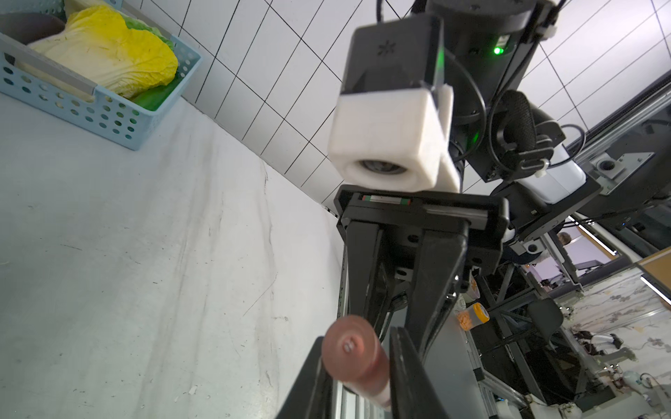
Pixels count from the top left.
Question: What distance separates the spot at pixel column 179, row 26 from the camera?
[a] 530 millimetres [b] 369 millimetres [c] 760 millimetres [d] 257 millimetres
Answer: a

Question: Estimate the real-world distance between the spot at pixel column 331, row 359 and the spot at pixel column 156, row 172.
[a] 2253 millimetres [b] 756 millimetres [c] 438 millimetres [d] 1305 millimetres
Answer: c

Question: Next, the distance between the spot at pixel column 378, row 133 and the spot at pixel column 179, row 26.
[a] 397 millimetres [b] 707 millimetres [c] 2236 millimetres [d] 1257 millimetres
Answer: b

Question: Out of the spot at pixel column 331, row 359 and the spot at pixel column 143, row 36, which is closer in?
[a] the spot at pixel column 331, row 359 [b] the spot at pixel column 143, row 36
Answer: a

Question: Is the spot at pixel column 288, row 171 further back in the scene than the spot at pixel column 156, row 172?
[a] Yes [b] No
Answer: a

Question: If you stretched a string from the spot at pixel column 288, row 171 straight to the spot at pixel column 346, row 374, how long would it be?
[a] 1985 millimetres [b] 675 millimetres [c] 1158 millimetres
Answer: b

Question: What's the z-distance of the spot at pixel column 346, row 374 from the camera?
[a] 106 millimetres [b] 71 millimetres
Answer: b

